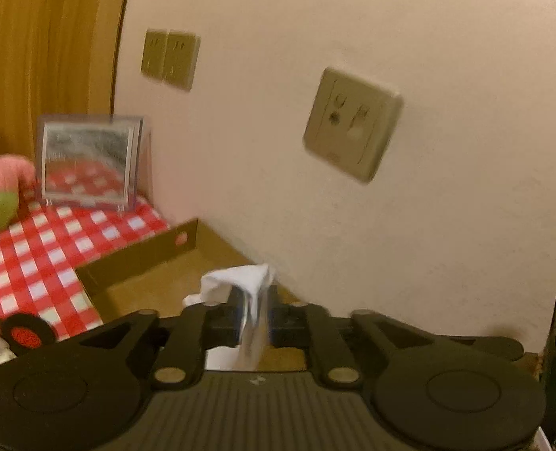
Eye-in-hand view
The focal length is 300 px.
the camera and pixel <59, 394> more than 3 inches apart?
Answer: No.
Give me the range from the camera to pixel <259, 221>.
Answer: 15.3 inches.
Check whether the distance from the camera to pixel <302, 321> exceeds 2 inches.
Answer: Yes.
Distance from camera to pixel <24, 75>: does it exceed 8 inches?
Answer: Yes.
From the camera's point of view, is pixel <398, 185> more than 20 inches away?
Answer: No.
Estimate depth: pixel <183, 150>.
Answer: 17.7 inches.
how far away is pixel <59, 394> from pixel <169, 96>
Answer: 19.2 inches.
